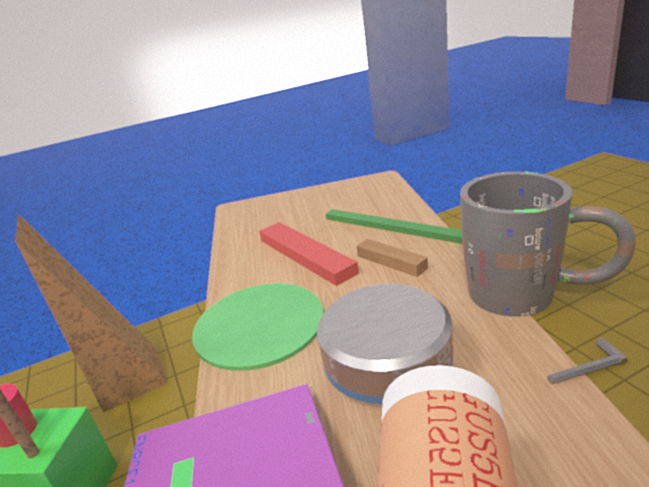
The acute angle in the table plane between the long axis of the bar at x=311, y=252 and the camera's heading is 32 deg.
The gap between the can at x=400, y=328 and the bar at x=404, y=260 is 0.059m.
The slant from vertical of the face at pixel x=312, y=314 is 90 deg.
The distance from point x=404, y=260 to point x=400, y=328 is 0.121m.
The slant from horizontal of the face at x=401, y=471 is 36 deg.
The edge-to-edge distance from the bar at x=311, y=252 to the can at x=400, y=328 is 0.058m.
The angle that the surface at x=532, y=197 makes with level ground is 89 deg.
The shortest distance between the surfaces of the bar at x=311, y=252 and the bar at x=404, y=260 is 0.019m.
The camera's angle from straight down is 62 deg.
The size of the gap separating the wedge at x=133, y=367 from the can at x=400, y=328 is 0.109m.
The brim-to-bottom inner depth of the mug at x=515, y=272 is 0.077m.
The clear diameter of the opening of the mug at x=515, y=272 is 0.061m.
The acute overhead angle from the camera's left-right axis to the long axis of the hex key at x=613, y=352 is 14 deg.
